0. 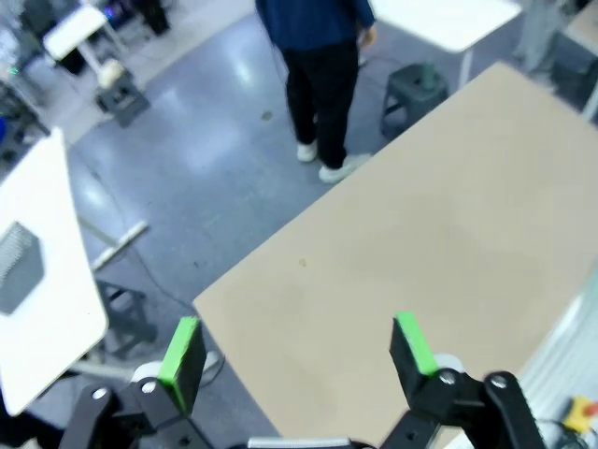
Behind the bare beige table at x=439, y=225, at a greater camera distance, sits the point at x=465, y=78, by 0.6 metres.
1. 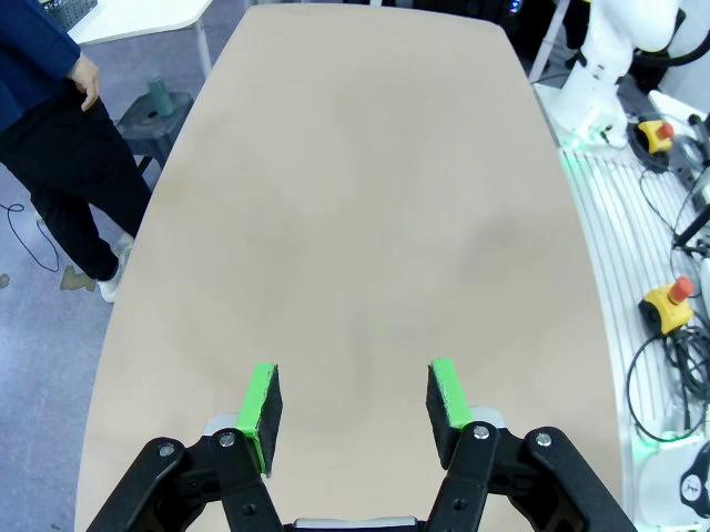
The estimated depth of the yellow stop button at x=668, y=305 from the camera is 0.5 metres.
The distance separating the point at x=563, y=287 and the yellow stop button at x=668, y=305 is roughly 0.3 metres.
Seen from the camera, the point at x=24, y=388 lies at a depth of 1.2 metres.
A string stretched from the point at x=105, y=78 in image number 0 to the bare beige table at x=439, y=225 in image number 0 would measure 2.7 metres.
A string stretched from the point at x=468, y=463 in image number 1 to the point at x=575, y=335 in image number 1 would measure 0.4 metres.
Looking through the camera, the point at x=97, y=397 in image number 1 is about 0.4 metres away.
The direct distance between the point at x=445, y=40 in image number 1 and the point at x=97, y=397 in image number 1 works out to 0.9 metres.
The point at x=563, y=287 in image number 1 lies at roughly 0.5 metres from the camera.
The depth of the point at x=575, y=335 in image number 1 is 0.4 metres.
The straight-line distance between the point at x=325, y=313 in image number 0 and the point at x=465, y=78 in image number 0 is 1.3 metres.
